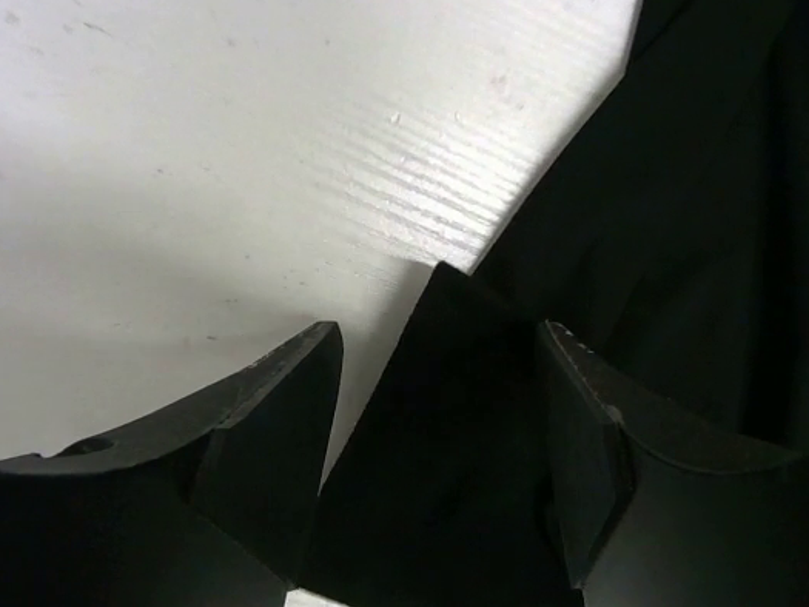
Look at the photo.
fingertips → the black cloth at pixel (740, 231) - 106 millimeters
